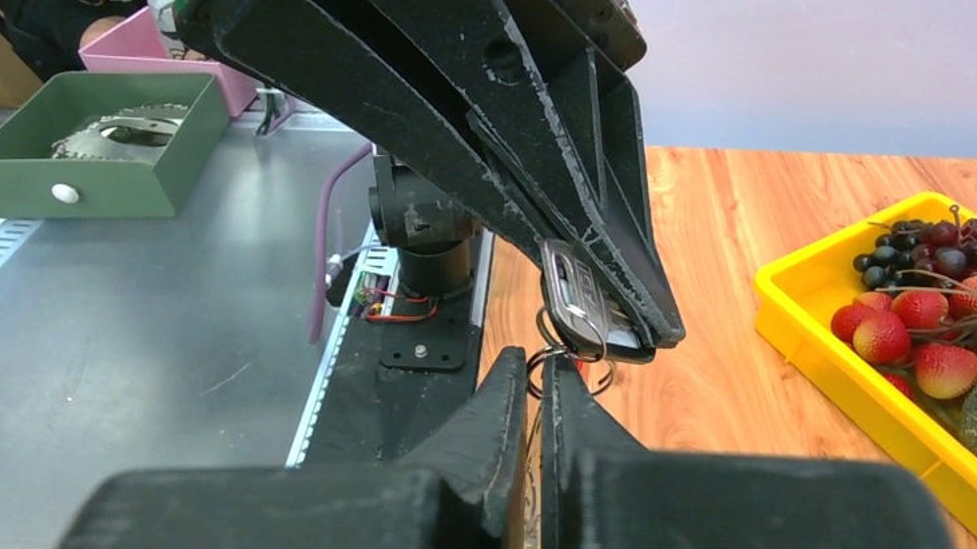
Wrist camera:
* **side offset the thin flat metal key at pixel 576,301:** right: 1.5 centimetres
